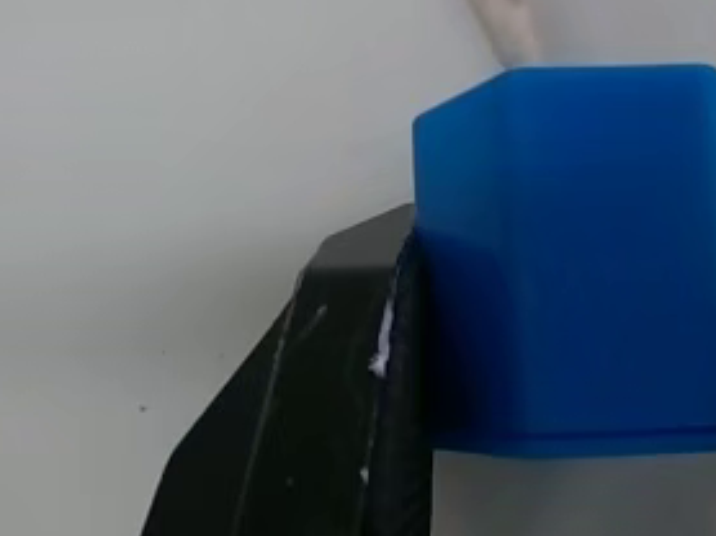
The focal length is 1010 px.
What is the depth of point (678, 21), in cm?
10.1
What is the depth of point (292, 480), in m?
0.061
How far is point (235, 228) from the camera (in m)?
0.102
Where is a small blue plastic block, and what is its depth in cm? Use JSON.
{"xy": [591, 197], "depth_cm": 7.7}
